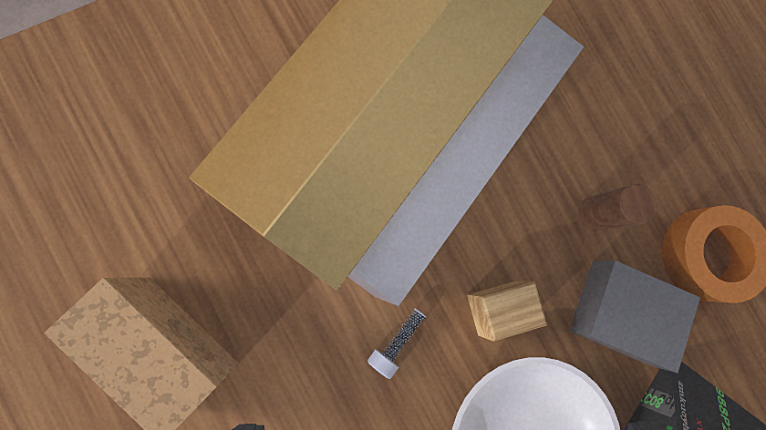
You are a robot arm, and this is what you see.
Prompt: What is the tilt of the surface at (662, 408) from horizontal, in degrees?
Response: About 90°.

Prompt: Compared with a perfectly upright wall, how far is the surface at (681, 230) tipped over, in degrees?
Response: About 0°.

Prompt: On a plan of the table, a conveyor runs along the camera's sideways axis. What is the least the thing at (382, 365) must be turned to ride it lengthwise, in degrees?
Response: About 52°.

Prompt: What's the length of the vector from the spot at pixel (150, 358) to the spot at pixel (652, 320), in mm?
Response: About 243 millimeters.

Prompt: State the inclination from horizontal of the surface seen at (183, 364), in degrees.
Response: About 0°.

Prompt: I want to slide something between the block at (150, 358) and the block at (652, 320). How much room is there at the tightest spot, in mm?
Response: About 180 millimeters.

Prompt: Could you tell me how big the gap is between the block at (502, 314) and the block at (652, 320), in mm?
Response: About 25 millimeters.

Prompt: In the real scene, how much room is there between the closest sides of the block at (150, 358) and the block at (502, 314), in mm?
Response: About 126 millimeters.

